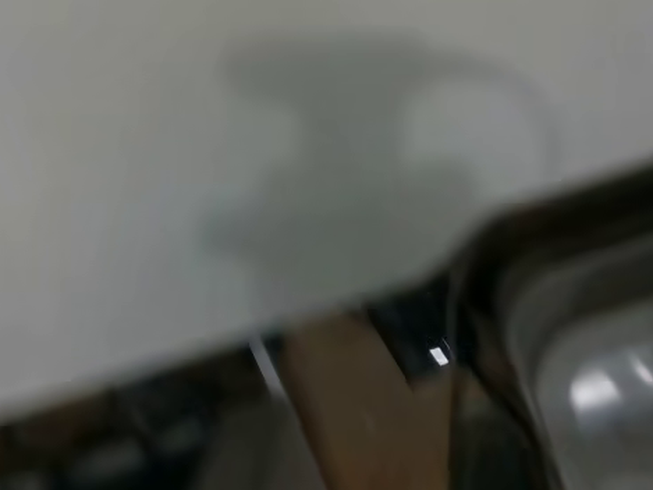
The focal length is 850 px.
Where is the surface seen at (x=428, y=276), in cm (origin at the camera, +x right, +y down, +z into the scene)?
(5.4, 1.7, 45.2)

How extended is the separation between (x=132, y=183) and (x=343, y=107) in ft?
0.38

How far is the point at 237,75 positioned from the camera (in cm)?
43.3

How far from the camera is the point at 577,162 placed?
0.43 meters

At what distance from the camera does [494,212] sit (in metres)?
0.44

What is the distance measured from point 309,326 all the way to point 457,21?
17.4 centimetres

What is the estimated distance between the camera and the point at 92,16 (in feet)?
1.41

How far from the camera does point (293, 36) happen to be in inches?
16.84

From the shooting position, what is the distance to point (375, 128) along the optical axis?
436 millimetres

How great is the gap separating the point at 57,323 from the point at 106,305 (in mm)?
29

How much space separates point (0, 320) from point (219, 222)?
0.13 metres

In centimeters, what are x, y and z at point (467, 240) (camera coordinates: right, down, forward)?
(7.4, -0.3, 44.7)

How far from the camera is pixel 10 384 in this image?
0.48 meters

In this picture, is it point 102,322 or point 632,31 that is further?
point 102,322

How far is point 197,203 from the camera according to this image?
1.469 feet

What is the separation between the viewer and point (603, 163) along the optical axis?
435 millimetres

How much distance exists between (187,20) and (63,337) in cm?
18.2

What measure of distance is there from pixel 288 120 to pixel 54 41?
0.12 metres

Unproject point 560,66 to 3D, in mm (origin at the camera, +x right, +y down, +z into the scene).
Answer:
(116, -89, 425)
